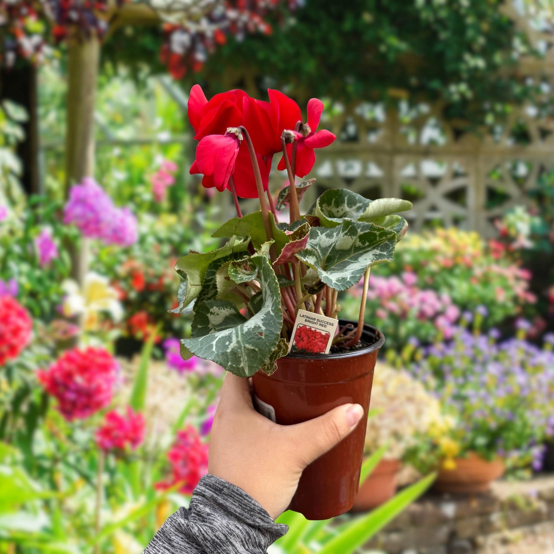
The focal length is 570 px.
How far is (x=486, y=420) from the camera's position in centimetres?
269

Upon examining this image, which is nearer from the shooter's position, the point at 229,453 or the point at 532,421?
the point at 229,453

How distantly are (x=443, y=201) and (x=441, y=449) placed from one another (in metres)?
2.61

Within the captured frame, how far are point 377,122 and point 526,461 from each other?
280cm

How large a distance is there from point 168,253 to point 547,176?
10.1 ft

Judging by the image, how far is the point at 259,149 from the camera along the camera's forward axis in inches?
27.7

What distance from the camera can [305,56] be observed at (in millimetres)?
3969

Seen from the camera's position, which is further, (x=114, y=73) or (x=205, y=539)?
(x=114, y=73)

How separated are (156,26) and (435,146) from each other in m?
2.32

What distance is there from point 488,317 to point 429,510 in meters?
1.65

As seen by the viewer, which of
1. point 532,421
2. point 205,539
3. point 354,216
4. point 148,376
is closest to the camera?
point 205,539

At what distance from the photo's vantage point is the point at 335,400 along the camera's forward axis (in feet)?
2.35

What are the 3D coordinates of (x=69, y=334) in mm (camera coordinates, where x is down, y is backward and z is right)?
(227, -2266, -822)

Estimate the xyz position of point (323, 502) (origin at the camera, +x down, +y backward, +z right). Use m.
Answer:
(0.30, -0.75, 0.06)

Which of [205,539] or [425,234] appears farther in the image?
[425,234]

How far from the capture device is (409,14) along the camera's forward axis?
408 cm

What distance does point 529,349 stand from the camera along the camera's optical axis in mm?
3066

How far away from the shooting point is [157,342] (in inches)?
146

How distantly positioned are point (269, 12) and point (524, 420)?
7.87ft

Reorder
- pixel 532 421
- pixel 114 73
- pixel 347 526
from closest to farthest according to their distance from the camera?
pixel 347 526 → pixel 532 421 → pixel 114 73

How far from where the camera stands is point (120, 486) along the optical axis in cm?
174

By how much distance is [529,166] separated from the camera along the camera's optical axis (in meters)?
4.71

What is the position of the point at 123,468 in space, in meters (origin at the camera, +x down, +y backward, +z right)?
(0.59, -1.77, -0.48)
